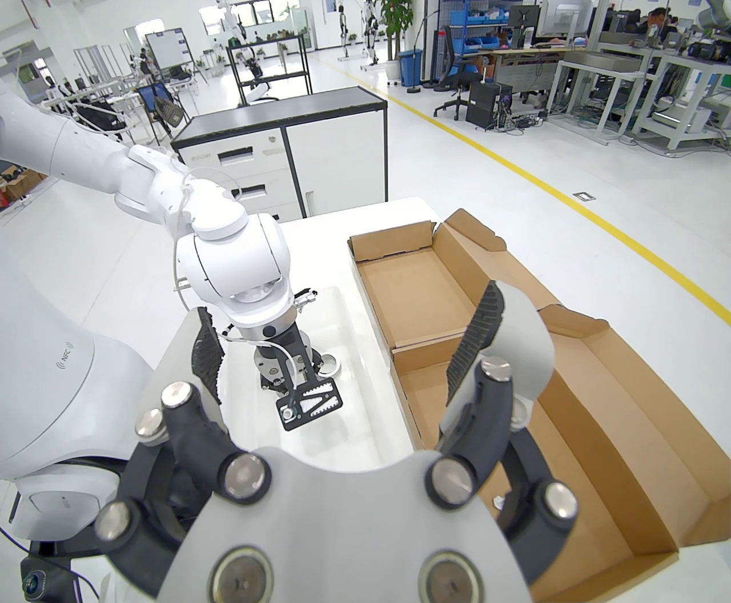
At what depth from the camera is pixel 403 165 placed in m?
2.65

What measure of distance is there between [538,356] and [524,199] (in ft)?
8.00

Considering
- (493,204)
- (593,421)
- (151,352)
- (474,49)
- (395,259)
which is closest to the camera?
(593,421)

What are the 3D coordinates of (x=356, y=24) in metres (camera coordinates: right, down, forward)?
(0.076, -5.017, 5.011)

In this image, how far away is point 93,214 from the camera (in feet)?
8.94

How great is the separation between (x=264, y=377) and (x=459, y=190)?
2.29 m

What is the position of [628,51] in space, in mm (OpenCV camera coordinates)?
(2889, -2472, 2469)

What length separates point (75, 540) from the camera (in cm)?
35.5

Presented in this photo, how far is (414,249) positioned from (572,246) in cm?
154.8

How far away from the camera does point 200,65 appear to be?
4.70 metres

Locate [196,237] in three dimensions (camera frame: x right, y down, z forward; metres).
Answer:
(-0.153, -0.050, 0.270)

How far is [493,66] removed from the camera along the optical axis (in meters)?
3.42

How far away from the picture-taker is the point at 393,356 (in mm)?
425

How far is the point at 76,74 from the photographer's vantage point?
14.154ft

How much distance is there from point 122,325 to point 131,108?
4341 mm

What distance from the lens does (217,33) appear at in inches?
179.17

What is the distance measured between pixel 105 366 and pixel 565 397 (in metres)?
0.65

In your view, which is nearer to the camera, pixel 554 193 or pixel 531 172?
pixel 554 193

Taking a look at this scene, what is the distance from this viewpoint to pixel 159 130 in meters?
3.98

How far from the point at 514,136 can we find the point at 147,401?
3.76 metres

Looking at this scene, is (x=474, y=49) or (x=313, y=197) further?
(x=474, y=49)

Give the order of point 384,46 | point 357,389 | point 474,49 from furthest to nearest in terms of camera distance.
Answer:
point 384,46
point 474,49
point 357,389

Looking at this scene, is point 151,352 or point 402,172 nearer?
point 151,352
